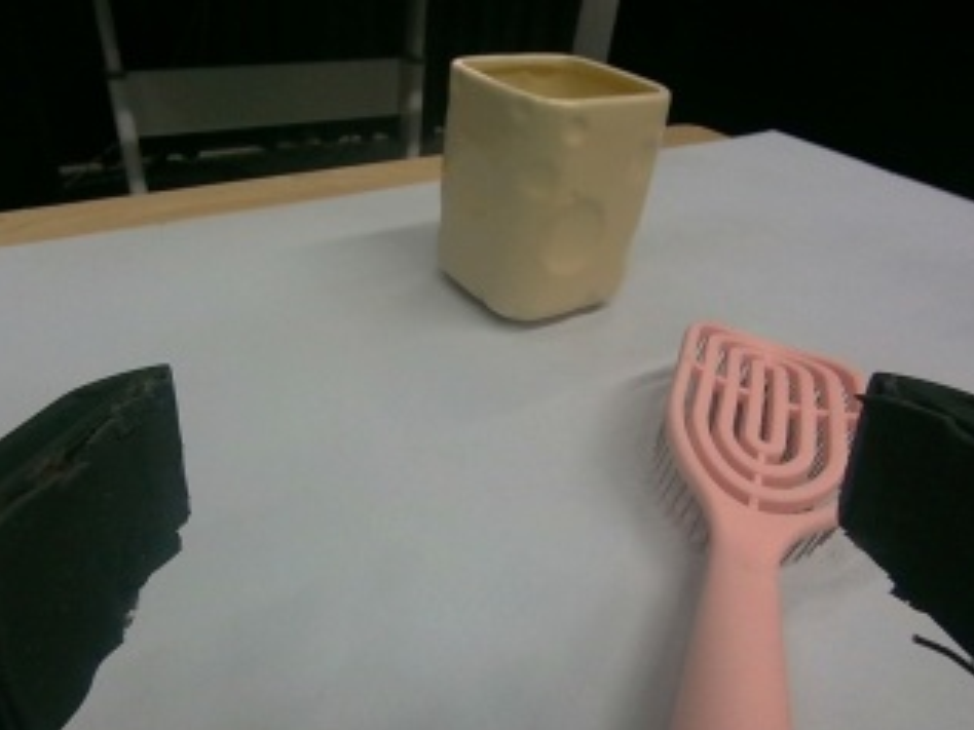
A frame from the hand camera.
The cup: how long? -> It comes to about 0.138 m.
What would you say the width of the cup is? -> roughly 0.096 m
Give me the depth of the pink brush. -> It's about 0.258 m away.
